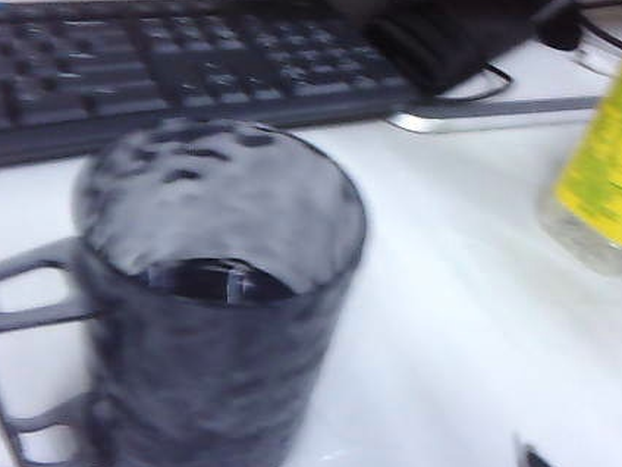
Point (366,429) or point (520,269): which one is nearer the camera? Format: JSON
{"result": "point (366,429)"}
distance from camera to point (134,159) in cm? Format: JSON
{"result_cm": 19.3}
Can you tell how far point (587,381) is from the camera in cm? Format: JSON
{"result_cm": 27.9}
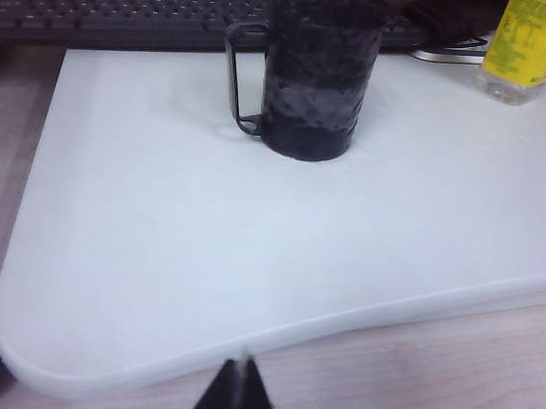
Point (271,163) or point (374,340): which one is nearer the camera? Format: JSON
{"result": "point (374,340)"}
distance from camera to point (487,230) in cm? Format: JSON
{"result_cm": 28.8}
Can you tell how far point (194,358) is from the camera in cm? Format: JSON
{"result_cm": 20.2}
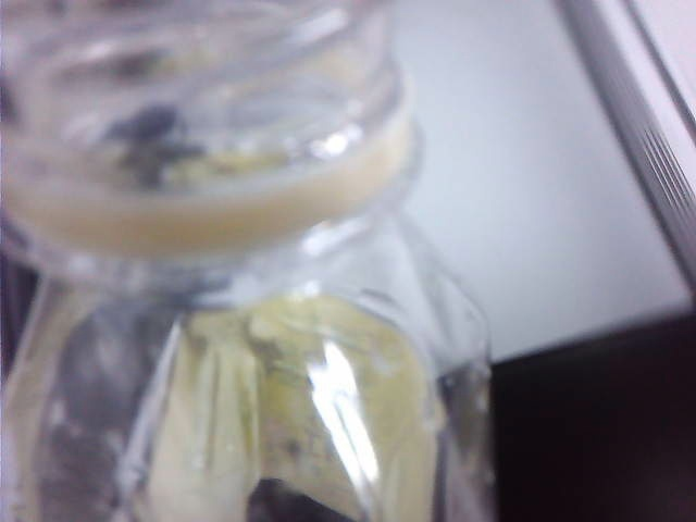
distance from camera to point (225,111) in cm? Format: JSON
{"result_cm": 27.8}
Can you tell how far point (662,66) is from the camera in cm? Format: JSON
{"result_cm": 31.6}
